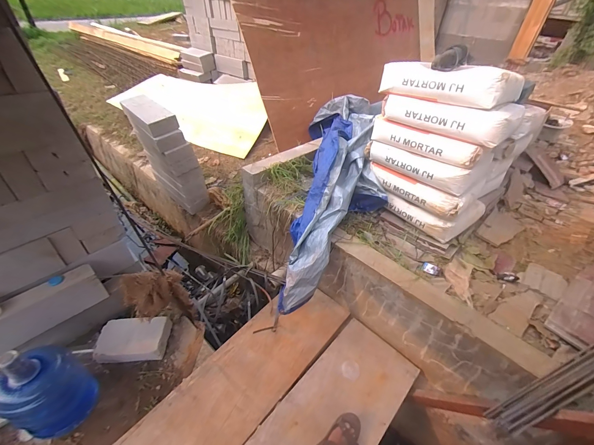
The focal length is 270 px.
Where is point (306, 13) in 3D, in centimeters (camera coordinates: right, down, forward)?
(7.2, -153.7, 200.5)

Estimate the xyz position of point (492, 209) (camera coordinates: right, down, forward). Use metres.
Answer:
(1.155, -0.079, 1.611)

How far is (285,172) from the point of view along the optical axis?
5.874 ft

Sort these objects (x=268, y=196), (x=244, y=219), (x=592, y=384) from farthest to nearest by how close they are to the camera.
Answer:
(x=244, y=219)
(x=268, y=196)
(x=592, y=384)

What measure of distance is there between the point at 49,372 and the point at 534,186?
2.71 meters

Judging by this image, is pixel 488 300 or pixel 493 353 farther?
pixel 488 300

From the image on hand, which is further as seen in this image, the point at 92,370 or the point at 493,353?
the point at 92,370

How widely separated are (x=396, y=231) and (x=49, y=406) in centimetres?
163.7

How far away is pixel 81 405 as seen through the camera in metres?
1.03

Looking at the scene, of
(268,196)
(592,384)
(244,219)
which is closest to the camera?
(592,384)

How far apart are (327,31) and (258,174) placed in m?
1.40

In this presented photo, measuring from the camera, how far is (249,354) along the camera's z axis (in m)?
1.33

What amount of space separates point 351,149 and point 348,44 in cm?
136.3

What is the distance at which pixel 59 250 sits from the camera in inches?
47.84

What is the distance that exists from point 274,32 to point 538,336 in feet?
7.33

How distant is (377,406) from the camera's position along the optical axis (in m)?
1.21

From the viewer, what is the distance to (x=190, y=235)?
2067 mm

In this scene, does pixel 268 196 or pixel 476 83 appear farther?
pixel 268 196

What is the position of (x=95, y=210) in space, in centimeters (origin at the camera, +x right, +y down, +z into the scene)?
(-98.9, -5.6, 134.4)

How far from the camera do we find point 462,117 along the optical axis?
111.8 cm

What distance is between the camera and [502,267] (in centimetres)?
135.0

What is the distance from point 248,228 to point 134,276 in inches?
35.16

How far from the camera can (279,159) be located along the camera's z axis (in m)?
1.82
